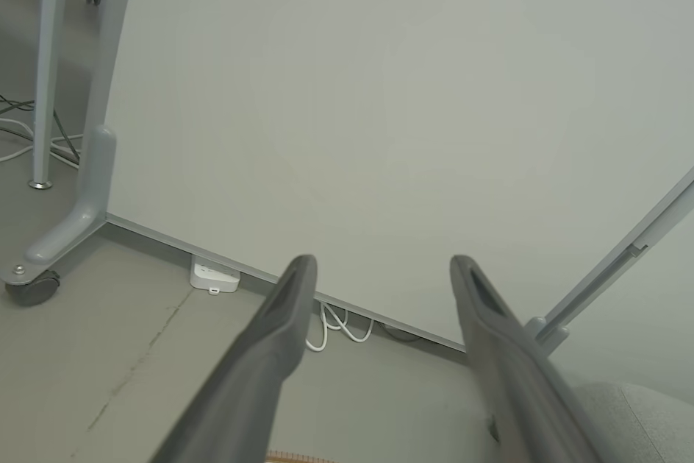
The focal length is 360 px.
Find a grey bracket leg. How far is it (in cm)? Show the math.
Pixel: (28, 271)
Edges: (17, 300), (115, 148)
Size in the image = sqrt((115 - 17)**2 + (300 - 148)**2) = 181 px
Actual size ~ 28.0 cm
Depth = focal length * actual size / size in the image = 360 * 28.0 / 181 = 55.7 cm
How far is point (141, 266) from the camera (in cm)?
70.1
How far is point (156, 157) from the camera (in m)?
0.61
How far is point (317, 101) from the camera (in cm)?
57.7
